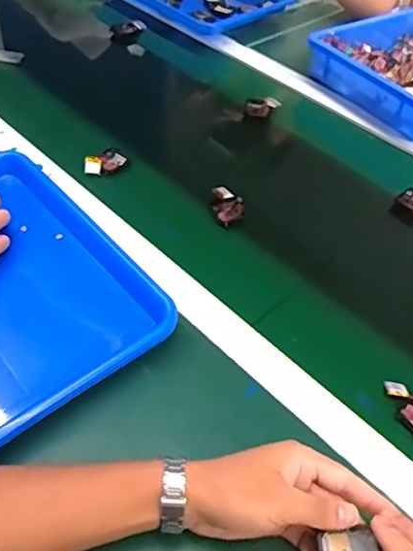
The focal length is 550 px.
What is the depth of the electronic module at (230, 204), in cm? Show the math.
Opposite edges: (224, 186), (224, 227)
Real size ≈ 5.0 cm
Size in pixels = 227 - 186 = 41 px
Distance = focal length * real size / size in pixels = 550 * 5.0 / 41 = 67.1 cm
